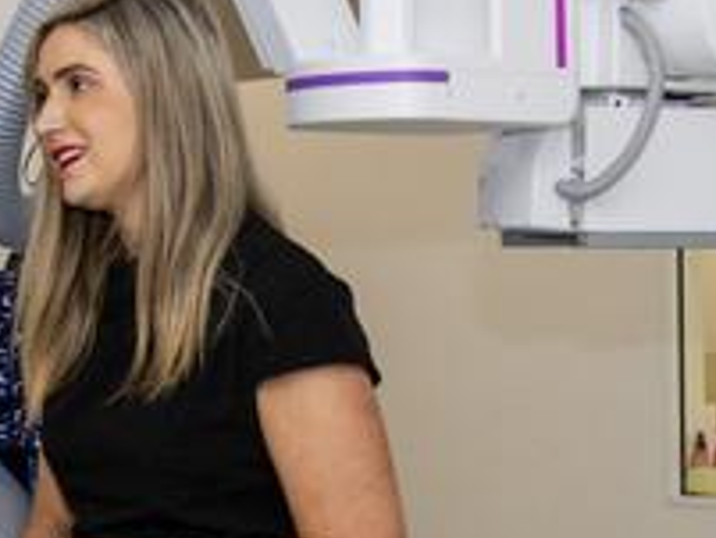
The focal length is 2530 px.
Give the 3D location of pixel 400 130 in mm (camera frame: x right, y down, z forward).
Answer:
(35, -116, 2133)

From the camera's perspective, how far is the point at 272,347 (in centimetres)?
241

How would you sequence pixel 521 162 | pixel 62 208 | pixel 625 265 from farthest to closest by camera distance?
pixel 625 265, pixel 62 208, pixel 521 162

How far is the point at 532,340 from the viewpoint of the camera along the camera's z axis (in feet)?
20.1

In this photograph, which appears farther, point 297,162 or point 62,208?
point 297,162

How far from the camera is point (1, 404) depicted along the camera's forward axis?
4413 millimetres

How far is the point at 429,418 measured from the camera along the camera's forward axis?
251 inches

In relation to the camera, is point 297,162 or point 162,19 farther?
point 297,162

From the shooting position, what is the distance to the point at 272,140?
668 centimetres

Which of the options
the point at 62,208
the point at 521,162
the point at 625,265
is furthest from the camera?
the point at 625,265

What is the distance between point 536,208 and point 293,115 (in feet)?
0.72

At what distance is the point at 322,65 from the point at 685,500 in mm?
3906

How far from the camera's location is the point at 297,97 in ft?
6.94

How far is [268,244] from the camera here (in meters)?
2.49

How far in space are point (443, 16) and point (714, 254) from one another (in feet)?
12.3

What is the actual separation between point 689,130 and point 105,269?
0.66 meters

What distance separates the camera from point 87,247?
2.58 m

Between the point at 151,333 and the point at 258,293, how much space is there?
0.11 meters

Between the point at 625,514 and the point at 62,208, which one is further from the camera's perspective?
the point at 625,514

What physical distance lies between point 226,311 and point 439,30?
0.46 m

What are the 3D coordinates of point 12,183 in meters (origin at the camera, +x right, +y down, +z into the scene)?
(-0.41, -0.10, 2.98)

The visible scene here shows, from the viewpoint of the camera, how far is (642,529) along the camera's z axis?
5932 mm

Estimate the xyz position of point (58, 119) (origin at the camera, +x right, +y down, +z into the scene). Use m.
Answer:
(-0.29, -0.15, 2.48)
